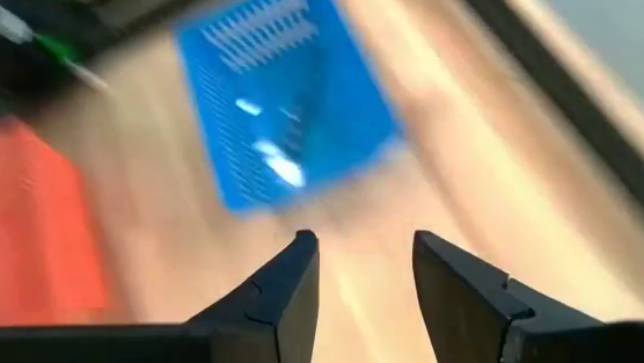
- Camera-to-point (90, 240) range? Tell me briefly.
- Along the camera's viewing axis, point (90, 240) is 29cm out.
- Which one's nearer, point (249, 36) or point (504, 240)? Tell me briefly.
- Looking at point (249, 36) and point (504, 240), what sits nearer the lens is point (504, 240).
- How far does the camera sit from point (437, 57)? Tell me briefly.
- The distance between the lens and point (437, 57) is 28cm.
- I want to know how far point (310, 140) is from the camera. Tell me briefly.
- From the lens, point (310, 140) is about 28cm away.
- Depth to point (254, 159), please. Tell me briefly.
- Point (254, 159) is at a depth of 28cm.
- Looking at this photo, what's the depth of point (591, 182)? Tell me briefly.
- From where the picture was taken, point (591, 182) is about 24cm away.
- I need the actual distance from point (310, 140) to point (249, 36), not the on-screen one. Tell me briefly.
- The straight-line distance between point (310, 140) and point (249, 36) is 10cm.
